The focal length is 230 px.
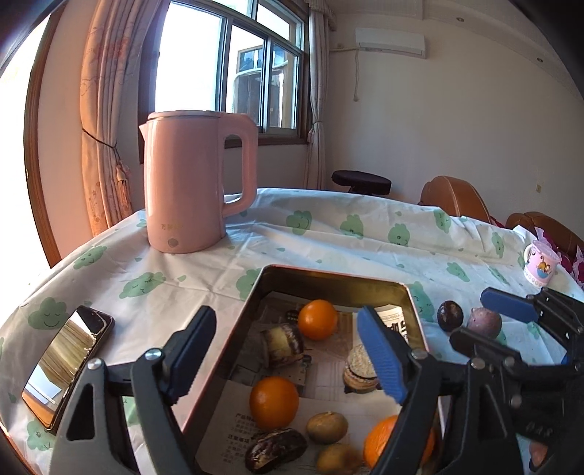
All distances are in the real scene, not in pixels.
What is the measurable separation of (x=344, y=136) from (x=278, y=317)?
2.525 meters

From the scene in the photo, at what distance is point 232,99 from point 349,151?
149.7cm

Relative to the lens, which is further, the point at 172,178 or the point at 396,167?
the point at 396,167

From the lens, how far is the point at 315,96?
72.85 inches

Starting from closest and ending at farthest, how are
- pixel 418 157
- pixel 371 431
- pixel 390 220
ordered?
pixel 371 431 < pixel 390 220 < pixel 418 157

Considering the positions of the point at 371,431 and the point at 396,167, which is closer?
the point at 371,431

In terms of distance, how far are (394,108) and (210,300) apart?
8.490 feet

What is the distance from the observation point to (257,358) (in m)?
0.175

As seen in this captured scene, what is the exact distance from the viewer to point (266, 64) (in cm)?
134.8

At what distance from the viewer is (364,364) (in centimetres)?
14.1

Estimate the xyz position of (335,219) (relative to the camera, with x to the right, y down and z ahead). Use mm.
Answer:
(91, -55, 396)

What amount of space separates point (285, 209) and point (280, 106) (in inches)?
75.02

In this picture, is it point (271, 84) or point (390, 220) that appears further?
point (271, 84)

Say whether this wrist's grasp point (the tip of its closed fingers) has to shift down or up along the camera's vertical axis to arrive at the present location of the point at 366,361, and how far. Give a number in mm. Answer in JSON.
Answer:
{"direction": "down", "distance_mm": 48}

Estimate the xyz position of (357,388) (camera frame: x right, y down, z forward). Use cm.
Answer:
(5.5, 10.5, 14.0)

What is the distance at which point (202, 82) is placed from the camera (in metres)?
1.002

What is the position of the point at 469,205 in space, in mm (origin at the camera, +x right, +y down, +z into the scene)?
(1134, -276, 1013)

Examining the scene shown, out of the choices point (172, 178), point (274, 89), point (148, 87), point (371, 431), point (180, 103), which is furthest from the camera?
point (274, 89)

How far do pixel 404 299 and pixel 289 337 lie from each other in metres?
0.123

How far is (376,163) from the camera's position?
221.3 centimetres

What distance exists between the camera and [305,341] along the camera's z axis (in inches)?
7.66

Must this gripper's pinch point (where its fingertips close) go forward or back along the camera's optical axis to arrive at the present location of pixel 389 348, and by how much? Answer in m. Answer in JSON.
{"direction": "back", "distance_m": 0.055}

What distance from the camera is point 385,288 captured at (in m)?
0.212

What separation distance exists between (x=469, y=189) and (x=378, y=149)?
129.2 cm

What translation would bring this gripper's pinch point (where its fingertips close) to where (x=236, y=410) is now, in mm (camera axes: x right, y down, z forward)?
(-36, 83, 0)

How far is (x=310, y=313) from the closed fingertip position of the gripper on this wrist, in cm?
6.5

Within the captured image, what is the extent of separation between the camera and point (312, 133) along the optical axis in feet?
6.851
